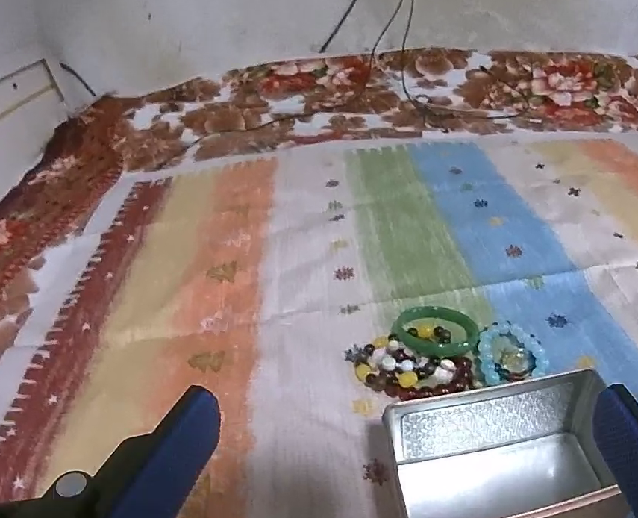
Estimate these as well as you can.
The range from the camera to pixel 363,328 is 0.415 meters.
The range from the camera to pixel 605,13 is 0.977 meters.
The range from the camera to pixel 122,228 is 0.649 meters.
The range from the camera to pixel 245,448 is 0.314 meters.
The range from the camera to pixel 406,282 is 0.463 meters.
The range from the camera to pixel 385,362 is 0.363 meters.
